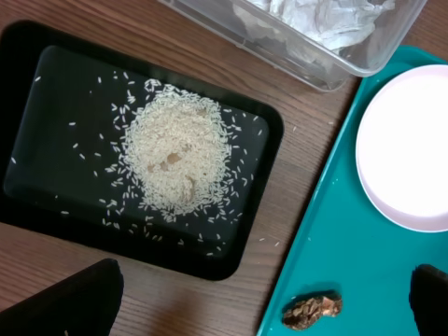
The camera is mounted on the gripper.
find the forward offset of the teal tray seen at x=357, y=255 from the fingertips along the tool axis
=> 206 mm
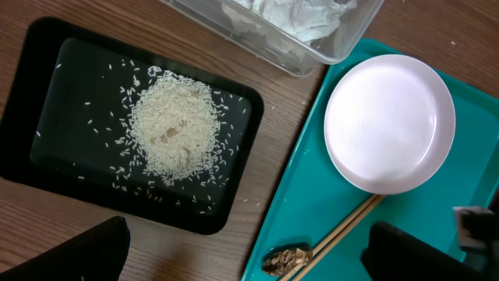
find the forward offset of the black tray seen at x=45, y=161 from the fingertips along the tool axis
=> 201 mm
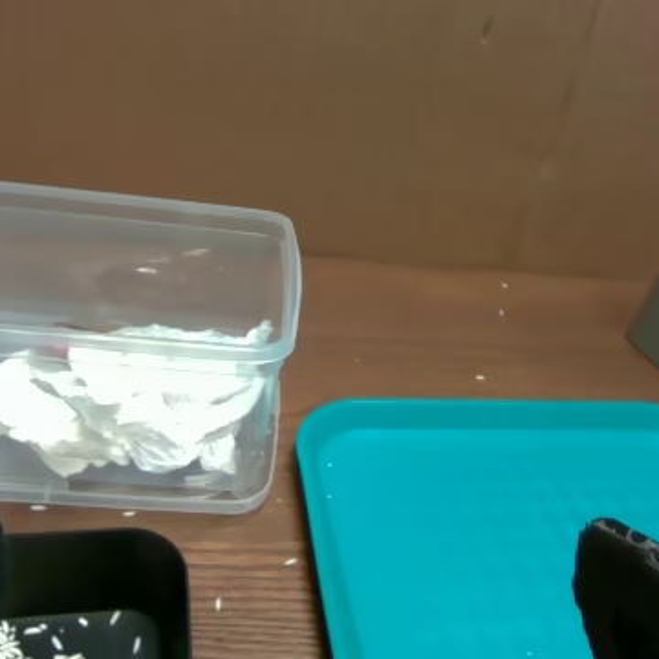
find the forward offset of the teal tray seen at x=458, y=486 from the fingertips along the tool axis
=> 202 mm
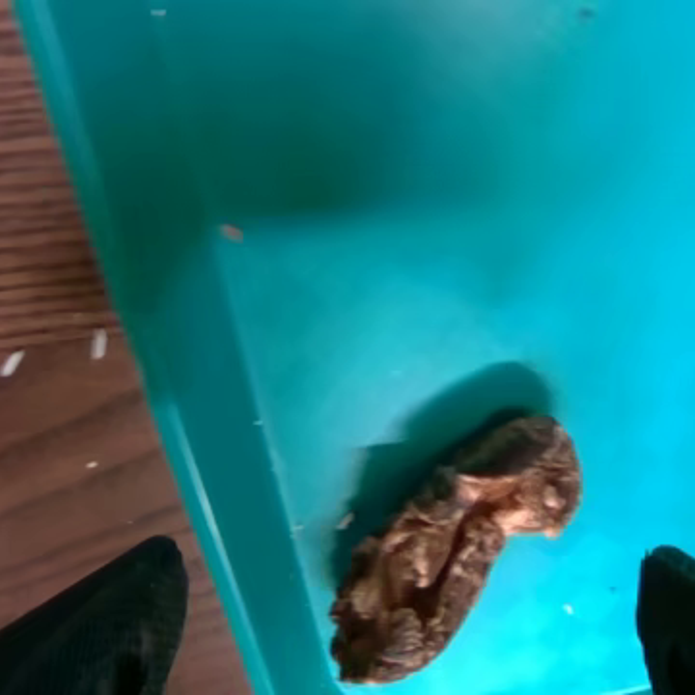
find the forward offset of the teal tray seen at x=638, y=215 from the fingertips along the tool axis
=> 56 mm
